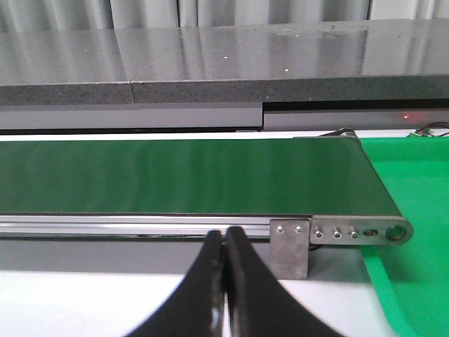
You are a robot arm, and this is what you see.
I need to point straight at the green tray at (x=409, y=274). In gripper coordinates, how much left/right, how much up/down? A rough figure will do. Go 0.16m to the right and 0.14m down.
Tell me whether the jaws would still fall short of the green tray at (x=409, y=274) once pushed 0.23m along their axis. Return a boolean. false
